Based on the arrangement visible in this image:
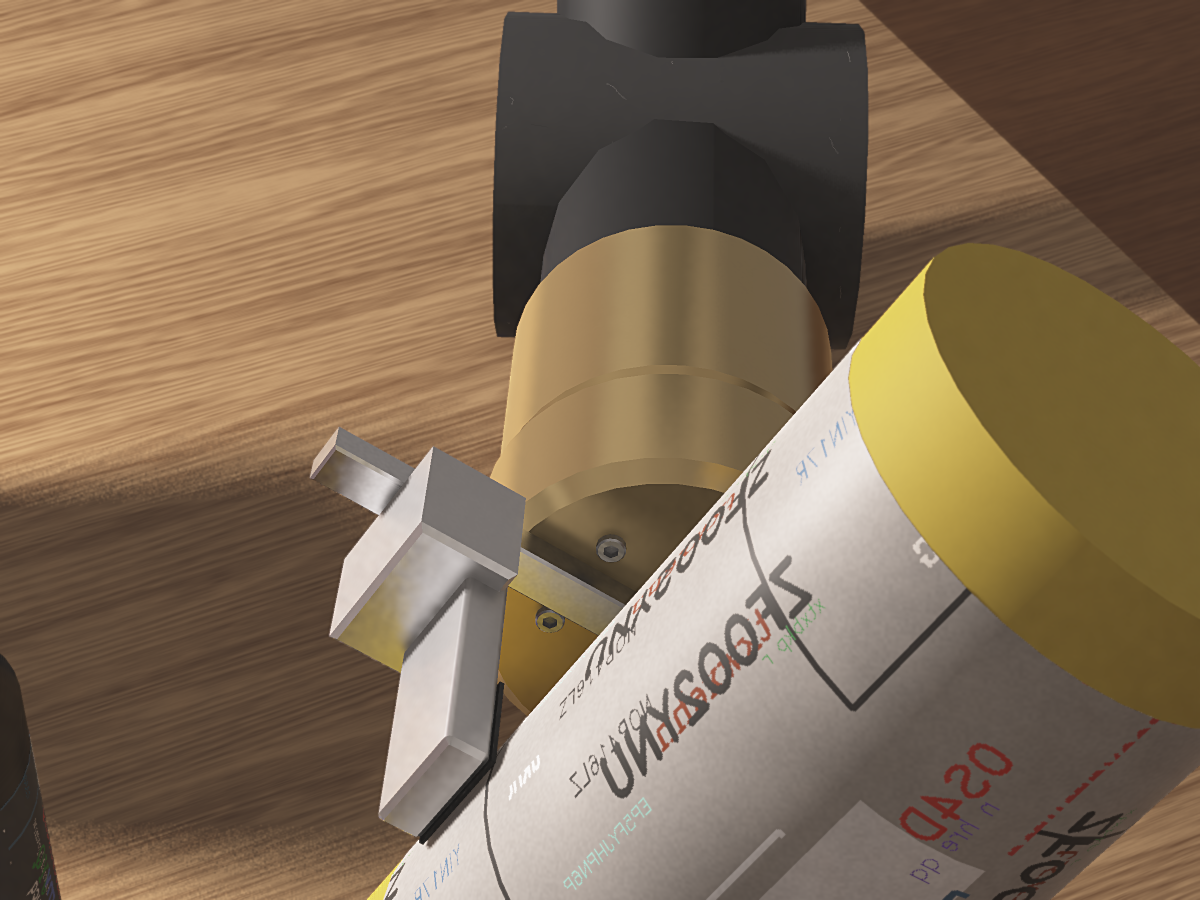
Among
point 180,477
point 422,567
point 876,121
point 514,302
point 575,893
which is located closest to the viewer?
point 575,893

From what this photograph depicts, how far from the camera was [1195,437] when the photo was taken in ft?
1.08

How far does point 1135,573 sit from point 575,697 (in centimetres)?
8.8

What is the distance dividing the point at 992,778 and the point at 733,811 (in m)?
0.03

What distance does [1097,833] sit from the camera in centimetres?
32.0

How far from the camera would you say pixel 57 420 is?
2.731 feet

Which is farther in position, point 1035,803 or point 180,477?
point 180,477

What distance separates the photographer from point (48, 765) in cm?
72.2

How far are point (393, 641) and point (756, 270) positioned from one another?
11.6 centimetres

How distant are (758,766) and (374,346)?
0.56 meters

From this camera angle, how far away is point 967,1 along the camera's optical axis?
100.19 inches

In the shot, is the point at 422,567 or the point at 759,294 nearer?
the point at 422,567

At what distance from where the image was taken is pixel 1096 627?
0.965 feet

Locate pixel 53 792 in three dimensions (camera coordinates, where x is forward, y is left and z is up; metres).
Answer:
(0.715, 0.154, -0.096)

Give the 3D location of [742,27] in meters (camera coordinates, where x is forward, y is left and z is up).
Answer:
(0.533, -0.030, 0.088)

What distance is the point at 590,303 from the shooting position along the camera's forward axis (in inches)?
18.23

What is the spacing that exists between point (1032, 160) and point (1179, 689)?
2.09 metres

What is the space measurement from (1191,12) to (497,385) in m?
1.85

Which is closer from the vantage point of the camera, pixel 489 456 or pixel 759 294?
pixel 759 294

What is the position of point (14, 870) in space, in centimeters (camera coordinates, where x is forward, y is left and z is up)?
(60.5, 13.9, -10.0)

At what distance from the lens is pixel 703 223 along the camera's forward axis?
1.602 feet

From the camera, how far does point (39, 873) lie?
619mm

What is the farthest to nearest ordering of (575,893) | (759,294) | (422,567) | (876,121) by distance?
1. (876,121)
2. (759,294)
3. (422,567)
4. (575,893)
